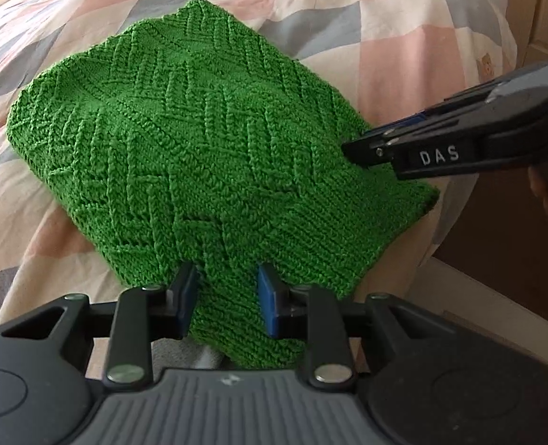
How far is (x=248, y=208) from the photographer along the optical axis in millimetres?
167

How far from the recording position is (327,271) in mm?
166

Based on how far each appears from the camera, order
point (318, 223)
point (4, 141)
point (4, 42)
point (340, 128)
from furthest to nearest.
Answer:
point (4, 42)
point (4, 141)
point (340, 128)
point (318, 223)

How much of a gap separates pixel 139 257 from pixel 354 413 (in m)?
0.132

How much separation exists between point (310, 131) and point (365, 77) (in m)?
0.102

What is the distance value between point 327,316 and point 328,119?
0.161 metres

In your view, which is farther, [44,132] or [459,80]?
[459,80]

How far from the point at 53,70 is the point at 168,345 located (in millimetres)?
219

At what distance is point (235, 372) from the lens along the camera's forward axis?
0.065 m

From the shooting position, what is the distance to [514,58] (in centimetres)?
44.4

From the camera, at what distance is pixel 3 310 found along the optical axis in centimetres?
17.0

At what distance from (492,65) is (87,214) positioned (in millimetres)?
454

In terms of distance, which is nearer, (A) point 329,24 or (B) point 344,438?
(B) point 344,438

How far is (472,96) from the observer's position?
0.177 metres

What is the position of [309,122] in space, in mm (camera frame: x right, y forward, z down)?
(22, 211, -61)

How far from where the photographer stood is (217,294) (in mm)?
154

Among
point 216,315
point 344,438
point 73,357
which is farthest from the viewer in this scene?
point 216,315

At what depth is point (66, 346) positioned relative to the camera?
0.220ft

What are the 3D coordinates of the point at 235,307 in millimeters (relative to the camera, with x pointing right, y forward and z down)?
(-17, 153, 38)

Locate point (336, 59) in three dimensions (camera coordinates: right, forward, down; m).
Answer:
(0.059, 0.286, -0.143)

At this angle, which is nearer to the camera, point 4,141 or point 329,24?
point 4,141

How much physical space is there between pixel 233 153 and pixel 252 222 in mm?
46

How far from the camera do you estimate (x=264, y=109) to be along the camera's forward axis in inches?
8.12
